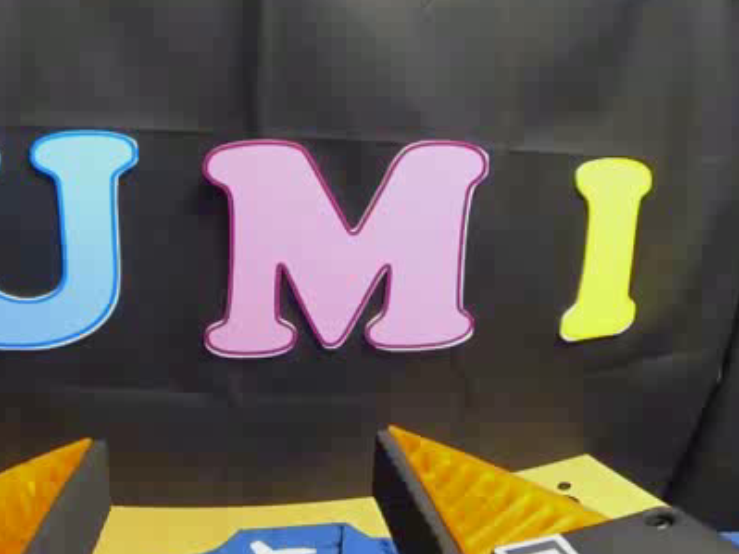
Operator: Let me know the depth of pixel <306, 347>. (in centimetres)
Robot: Approximately 77.8 centimeters.
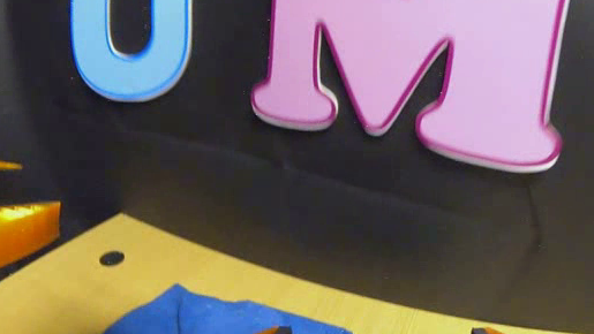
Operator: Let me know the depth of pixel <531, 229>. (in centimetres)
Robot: Approximately 35.8 centimeters.
